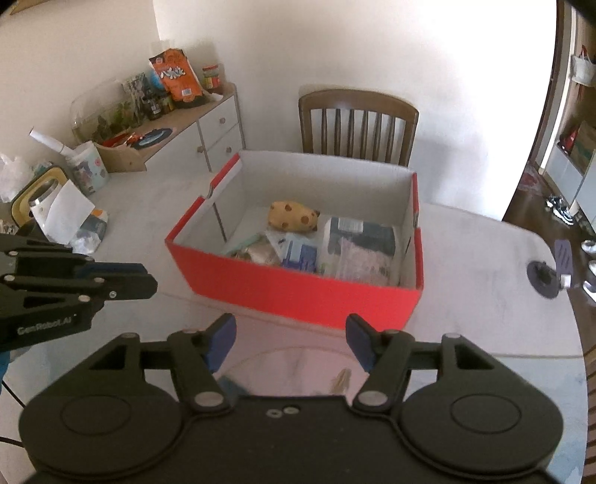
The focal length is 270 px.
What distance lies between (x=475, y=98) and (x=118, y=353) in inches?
46.84

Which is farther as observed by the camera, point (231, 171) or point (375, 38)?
point (375, 38)

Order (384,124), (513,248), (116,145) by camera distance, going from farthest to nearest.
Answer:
(384,124) > (116,145) > (513,248)

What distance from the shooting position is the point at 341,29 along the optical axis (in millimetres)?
735

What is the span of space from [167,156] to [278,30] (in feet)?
2.087

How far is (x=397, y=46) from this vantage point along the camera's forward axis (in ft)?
2.378

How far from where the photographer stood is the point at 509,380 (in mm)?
52

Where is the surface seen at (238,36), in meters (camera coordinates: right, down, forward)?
(-0.209, -0.860, 0.829)

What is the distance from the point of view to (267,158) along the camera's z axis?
1.366 feet

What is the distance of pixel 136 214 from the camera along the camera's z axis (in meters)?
0.520

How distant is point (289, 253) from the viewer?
349 mm

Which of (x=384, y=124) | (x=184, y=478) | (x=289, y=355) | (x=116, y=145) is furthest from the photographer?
(x=384, y=124)

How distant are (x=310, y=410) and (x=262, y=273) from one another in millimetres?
223

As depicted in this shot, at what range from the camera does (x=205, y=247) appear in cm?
37.8

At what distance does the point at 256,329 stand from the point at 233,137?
99.0cm

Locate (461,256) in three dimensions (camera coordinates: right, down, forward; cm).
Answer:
(27.2, 0.4, 38.7)

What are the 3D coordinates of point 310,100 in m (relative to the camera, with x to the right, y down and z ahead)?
(0.071, -0.579, 0.930)

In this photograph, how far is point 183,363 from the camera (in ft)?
0.226

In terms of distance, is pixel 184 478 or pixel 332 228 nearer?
pixel 184 478

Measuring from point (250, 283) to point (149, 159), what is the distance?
582 mm

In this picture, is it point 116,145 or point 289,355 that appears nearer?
point 289,355

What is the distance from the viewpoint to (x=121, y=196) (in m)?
0.580

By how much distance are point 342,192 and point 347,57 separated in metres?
0.748
